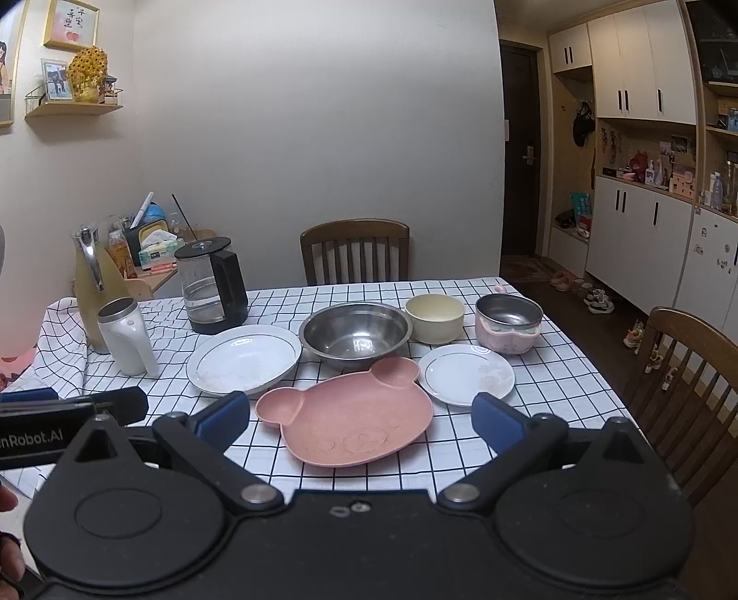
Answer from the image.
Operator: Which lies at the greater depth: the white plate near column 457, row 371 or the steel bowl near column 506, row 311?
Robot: steel bowl
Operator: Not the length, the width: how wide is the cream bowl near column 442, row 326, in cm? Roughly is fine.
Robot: 9
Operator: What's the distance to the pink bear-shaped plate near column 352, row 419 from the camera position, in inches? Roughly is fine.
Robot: 18
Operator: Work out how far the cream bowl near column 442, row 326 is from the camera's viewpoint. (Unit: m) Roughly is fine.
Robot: 0.56
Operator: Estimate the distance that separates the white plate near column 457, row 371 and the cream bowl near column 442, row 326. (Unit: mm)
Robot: 86
